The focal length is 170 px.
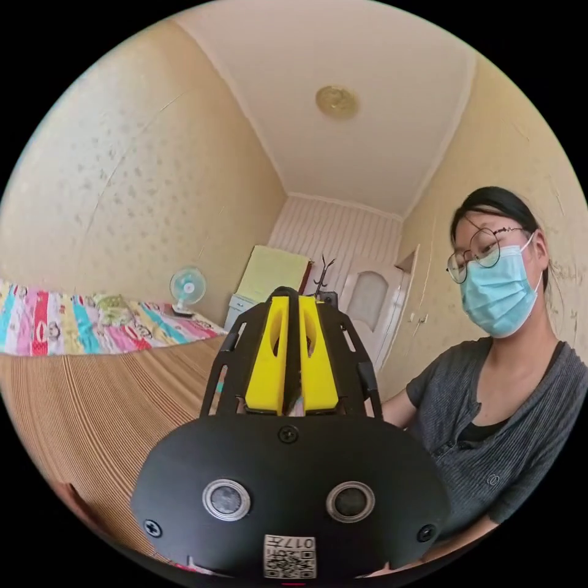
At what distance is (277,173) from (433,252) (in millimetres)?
2928

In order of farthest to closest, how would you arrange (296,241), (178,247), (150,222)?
1. (296,241)
2. (178,247)
3. (150,222)

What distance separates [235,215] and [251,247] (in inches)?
29.57

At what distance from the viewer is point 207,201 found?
68.40 inches

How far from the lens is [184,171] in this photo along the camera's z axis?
1268mm

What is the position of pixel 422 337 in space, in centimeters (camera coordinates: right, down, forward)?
(107.2, 31.4, 121.2)

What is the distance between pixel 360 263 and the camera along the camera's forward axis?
9.808 feet

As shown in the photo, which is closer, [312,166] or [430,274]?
[430,274]

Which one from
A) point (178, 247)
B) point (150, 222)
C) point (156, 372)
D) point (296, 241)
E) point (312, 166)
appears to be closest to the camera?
point (156, 372)

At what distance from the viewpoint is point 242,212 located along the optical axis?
7.856 feet

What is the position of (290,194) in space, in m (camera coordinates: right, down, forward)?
(-0.136, -2.321, 3.402)

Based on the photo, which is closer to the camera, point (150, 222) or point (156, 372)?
point (156, 372)

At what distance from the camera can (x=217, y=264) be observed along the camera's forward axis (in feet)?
7.64

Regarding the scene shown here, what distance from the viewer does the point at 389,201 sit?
2571 mm

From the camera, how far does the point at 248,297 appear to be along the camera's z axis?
2863 mm

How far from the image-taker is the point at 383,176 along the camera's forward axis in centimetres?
202.7

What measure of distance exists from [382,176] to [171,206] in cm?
284.6

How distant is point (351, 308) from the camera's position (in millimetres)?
2956

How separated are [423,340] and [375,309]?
174.3 cm

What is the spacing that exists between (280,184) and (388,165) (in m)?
2.04

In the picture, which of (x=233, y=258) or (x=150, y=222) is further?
(x=233, y=258)

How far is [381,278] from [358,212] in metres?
1.41

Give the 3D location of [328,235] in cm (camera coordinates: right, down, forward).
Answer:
(62.5, -124.2, 316.8)
